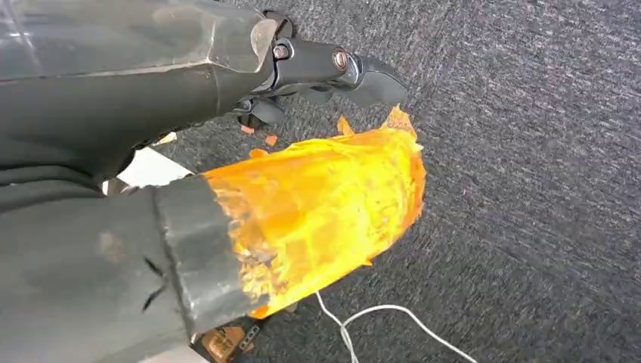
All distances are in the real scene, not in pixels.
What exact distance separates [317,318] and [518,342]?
1.445ft

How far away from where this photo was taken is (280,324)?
833 millimetres

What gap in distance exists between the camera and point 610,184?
560 millimetres

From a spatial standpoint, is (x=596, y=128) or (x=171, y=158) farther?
(x=171, y=158)

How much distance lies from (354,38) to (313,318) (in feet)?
2.103

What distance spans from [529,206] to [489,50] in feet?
0.964

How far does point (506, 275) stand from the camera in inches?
25.25

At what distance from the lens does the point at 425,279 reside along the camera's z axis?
0.692 metres

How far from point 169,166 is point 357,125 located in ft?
1.555

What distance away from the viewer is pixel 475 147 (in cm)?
60.4

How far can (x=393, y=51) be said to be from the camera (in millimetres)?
599

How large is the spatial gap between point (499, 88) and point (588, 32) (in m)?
0.148

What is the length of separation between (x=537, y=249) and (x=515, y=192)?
121mm

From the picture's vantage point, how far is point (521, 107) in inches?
22.37

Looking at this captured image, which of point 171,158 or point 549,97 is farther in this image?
point 171,158

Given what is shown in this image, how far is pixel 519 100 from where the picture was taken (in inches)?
22.29

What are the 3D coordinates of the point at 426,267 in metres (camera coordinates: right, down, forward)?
(0.213, 0.178, 0.684)

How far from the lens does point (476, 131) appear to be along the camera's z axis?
0.597m

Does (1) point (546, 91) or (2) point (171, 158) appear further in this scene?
(2) point (171, 158)

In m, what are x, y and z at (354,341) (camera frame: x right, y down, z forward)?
(0.068, 0.383, 0.780)

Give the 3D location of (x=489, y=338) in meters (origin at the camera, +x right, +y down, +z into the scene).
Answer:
(0.345, 0.328, 0.678)
